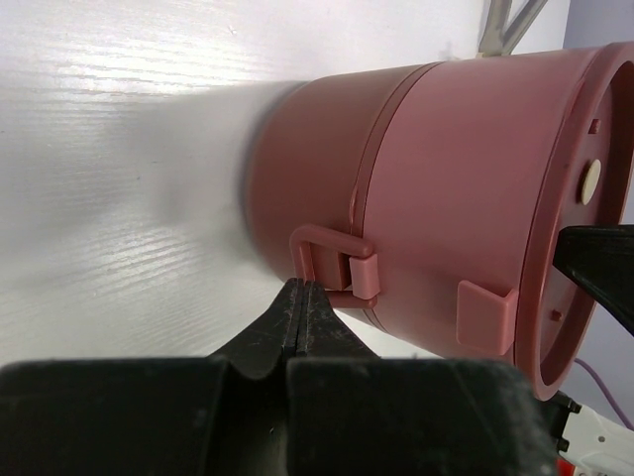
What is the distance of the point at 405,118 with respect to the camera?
14.6 cm

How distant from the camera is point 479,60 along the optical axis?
0.151 metres

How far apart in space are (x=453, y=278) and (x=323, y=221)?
6.2 cm

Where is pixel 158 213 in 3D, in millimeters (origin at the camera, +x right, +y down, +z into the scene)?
(-80, -15, 193)

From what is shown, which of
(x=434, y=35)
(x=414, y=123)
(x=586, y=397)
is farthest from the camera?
(x=586, y=397)

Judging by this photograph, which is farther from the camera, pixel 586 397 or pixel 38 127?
pixel 586 397

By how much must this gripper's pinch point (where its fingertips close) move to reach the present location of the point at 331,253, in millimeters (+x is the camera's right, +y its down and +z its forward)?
(11, -12, 9)

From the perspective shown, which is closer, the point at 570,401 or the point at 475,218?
the point at 475,218

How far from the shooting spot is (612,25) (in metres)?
0.575

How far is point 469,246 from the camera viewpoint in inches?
4.83

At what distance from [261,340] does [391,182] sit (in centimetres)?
8.1

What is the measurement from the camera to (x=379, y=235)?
14.6 centimetres

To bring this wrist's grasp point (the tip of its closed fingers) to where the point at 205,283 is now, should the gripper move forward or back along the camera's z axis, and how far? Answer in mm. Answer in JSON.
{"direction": "forward", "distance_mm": 72}

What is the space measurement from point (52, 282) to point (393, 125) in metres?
0.158

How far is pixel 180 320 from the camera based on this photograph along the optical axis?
0.216 metres

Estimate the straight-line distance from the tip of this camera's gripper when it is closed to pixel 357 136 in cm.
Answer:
6.4

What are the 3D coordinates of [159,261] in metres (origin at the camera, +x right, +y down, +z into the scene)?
(-0.082, 0.009, 0.199)

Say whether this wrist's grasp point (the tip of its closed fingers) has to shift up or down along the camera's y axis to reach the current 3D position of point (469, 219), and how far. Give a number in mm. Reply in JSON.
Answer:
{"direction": "up", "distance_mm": 24}

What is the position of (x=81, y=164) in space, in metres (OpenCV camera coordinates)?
(-0.102, -0.034, 0.164)

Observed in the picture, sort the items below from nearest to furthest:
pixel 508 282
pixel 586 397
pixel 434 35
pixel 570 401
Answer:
pixel 508 282 < pixel 434 35 < pixel 570 401 < pixel 586 397

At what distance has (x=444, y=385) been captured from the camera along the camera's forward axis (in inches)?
1.29

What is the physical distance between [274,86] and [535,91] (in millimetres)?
148

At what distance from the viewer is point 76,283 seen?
17.3cm

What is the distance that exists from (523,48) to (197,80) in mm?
455

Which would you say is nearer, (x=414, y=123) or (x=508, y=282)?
(x=508, y=282)

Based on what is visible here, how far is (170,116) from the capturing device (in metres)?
0.187

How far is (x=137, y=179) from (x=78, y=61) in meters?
0.052
